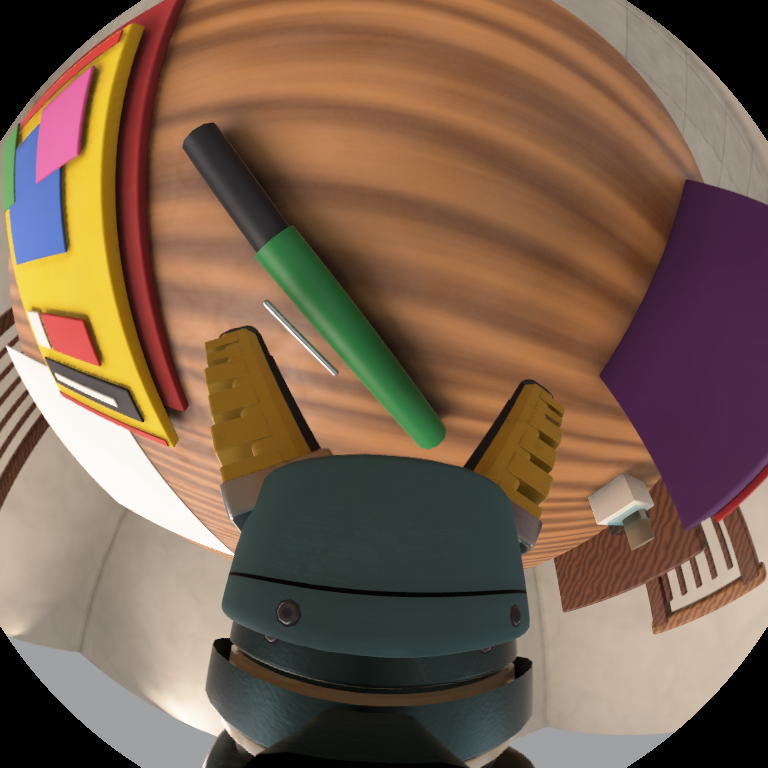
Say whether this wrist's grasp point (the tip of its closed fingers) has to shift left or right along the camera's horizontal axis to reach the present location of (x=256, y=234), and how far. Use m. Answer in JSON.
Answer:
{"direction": "left", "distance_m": 0.064}

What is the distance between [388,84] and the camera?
2.91 inches

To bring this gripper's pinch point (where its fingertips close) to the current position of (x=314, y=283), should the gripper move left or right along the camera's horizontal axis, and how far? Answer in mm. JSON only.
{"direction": "left", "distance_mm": 37}

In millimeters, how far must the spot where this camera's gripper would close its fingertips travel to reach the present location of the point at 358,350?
36

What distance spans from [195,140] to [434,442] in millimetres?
239

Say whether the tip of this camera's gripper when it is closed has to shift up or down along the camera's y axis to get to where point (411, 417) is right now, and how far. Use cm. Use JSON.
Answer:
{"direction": "down", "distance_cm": 2.4}

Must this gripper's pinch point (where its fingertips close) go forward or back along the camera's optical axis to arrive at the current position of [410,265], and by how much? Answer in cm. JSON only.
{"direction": "forward", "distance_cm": 2.0}

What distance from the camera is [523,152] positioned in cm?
9.1

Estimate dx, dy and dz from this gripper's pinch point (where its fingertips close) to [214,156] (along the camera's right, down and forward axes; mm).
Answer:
(-84, -107, -38)

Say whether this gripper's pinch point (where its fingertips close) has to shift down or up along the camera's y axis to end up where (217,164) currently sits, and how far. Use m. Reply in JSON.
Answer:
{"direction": "up", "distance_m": 0.102}

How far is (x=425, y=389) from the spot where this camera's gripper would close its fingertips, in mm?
80

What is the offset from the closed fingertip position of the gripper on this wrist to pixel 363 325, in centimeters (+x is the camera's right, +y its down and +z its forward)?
(-1.4, -3.0, 2.7)

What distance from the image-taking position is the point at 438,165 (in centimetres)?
10.2

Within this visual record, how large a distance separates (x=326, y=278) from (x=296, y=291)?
1.6 cm

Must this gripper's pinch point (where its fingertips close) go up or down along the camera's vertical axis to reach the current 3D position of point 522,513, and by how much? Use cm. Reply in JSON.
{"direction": "down", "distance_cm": 3.4}

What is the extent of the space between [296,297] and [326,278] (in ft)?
0.06

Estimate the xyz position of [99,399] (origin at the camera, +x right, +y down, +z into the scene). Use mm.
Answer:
(-306, 17, 179)

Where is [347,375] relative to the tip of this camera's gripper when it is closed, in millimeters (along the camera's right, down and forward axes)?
(-28, -4, 71)

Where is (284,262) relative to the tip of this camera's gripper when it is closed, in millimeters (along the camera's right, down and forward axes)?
(-50, -56, -2)

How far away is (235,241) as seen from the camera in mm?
129
